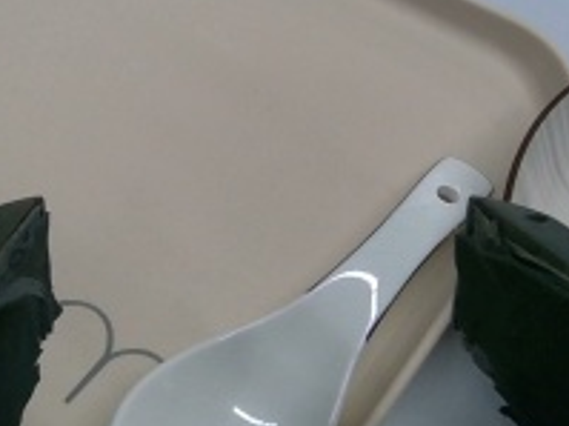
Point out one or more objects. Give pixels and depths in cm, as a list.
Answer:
- glossy white ceramic soup spoon (270, 410): 15.1 cm
- beige plastic rabbit tray (27, 75): 20.5 cm

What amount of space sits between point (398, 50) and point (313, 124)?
1.78 inches

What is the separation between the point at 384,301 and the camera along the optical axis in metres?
0.16

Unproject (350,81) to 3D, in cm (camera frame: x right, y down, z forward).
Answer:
(2.1, -4.4, 21.4)

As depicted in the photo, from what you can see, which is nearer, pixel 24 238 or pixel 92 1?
pixel 24 238

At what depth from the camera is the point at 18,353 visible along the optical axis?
0.272ft

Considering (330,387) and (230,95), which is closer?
(330,387)

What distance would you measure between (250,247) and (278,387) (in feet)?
0.14

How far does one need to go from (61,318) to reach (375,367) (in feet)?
0.28

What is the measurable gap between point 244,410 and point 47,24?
15.6 centimetres

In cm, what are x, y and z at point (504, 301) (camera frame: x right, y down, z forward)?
(3.1, 1.3, 9.4)

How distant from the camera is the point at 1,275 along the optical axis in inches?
3.11

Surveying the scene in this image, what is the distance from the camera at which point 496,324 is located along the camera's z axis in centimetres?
9.7

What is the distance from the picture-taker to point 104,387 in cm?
15.7

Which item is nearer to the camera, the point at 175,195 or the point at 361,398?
the point at 361,398

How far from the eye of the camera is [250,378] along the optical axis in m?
0.15

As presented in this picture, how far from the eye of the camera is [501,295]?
95 mm

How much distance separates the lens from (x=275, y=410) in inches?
5.94
